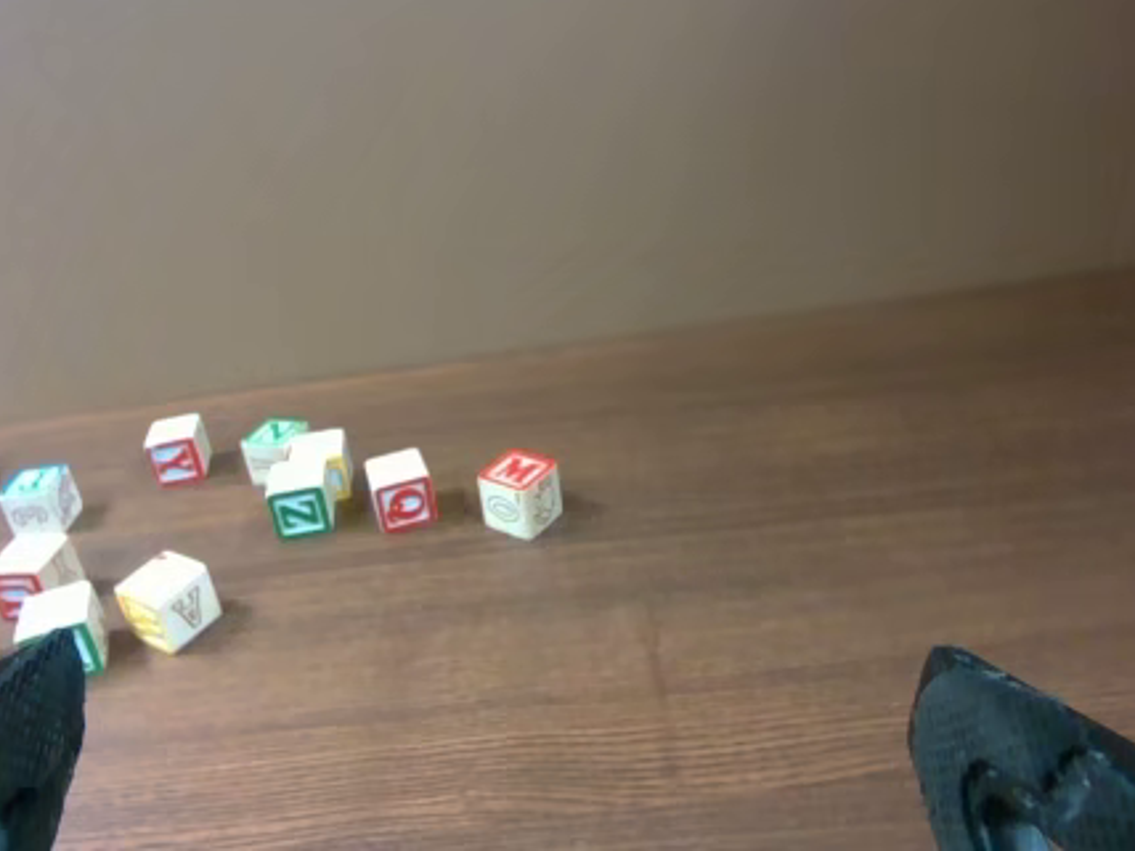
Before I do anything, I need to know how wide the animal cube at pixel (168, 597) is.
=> 0.041 meters
